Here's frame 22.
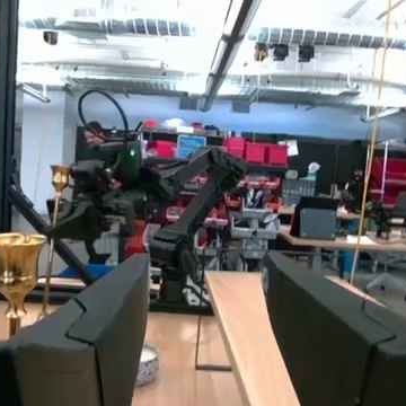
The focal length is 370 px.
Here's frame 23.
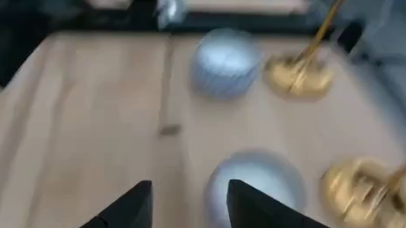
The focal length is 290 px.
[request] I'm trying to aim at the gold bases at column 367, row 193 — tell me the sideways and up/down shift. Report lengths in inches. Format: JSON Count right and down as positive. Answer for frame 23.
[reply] {"right_in": 5.5, "down_in": 2.1}
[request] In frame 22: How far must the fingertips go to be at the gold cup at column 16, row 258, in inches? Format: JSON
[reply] {"answer_in": 5.1}
